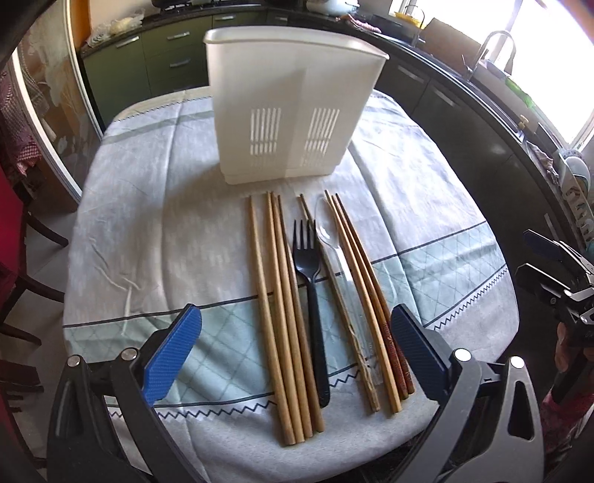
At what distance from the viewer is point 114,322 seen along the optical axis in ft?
0.512

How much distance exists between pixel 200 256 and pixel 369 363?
0.186m

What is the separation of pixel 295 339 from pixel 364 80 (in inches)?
8.91

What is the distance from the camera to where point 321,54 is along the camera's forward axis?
12.3 centimetres

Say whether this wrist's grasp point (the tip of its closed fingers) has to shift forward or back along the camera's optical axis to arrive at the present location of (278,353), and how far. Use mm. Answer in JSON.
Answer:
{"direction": "forward", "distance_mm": 44}

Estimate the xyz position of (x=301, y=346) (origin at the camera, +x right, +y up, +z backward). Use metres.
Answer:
(0.005, -0.087, -0.179)

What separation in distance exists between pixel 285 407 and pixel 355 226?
19.3cm

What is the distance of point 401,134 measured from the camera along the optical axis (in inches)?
13.94

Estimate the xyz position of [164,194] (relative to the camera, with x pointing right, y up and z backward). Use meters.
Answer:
(-0.148, 0.056, -0.226)

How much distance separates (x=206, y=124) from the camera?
28.9 centimetres

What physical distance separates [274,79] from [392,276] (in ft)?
0.701

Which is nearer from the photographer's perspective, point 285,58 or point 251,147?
point 285,58

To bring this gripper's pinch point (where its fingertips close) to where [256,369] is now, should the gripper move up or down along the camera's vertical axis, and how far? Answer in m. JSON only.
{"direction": "down", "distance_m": 0.068}

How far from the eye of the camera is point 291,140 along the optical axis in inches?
8.00

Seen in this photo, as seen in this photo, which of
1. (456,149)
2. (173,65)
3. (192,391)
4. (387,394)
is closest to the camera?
(192,391)

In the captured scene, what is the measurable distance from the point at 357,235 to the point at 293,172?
0.100 m

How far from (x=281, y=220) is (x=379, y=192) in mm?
134

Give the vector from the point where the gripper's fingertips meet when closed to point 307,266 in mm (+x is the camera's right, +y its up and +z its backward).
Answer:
(12, 13, -80)

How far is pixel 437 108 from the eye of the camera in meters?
0.636

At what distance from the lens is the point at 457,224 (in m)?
0.277

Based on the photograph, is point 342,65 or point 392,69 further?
point 392,69

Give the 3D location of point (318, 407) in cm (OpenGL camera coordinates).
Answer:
(1.9, -13.6, -15.4)

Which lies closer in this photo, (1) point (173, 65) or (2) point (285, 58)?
(2) point (285, 58)

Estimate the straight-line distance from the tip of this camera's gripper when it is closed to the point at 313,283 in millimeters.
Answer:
75

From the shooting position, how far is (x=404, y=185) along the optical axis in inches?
11.36

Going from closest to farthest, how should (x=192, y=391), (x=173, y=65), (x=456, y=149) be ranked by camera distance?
(x=192, y=391)
(x=456, y=149)
(x=173, y=65)

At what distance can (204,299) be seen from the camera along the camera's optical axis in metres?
0.185
